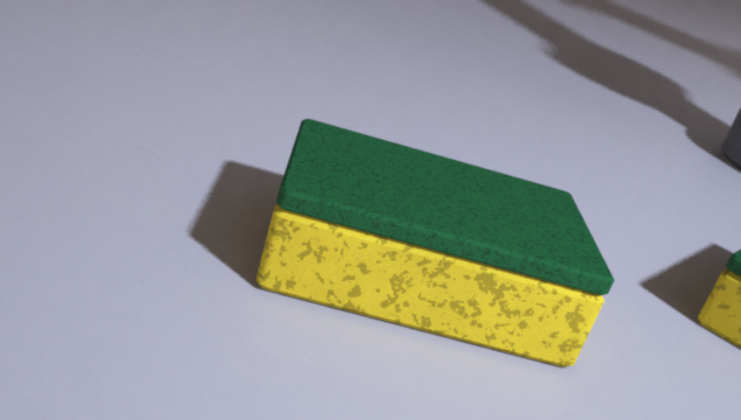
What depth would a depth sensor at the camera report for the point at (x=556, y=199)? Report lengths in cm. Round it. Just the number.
27
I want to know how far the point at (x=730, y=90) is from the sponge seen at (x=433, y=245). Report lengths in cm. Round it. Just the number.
68
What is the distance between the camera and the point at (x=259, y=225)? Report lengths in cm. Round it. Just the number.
26
